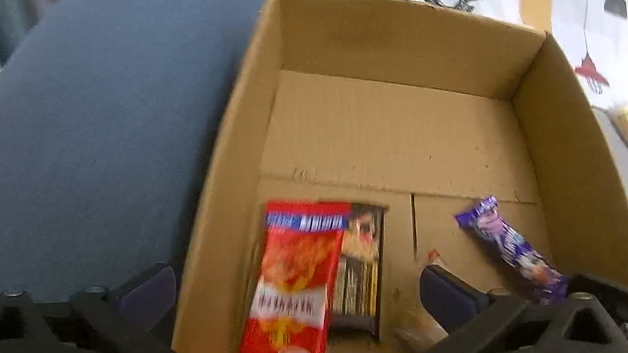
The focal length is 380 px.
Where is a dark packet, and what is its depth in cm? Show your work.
Position in the image: (361, 274)
Edge pixels: (337, 268), (380, 272)
Size in the image = √((380 - 337)² + (272 - 268)²) = 43 px
Actual size ≈ 3.1 cm
Depth = focal length × actual size / size in the image = 380 × 3.1 / 43 = 27.4 cm
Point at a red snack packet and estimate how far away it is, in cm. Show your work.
Position in the image: (293, 287)
Edge pixels: (258, 280), (333, 293)
Size in the image = √((333 - 258)² + (293 - 280)²) = 76 px
Actual size ≈ 5.3 cm
Depth = focal length × actual size / size in the image = 380 × 5.3 / 76 = 26.5 cm
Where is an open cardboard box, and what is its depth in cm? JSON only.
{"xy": [569, 122], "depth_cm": 26.9}
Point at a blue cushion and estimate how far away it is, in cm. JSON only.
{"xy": [83, 102], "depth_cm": 19.8}
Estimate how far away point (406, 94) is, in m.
0.377
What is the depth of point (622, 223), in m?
0.195
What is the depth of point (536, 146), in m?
0.321
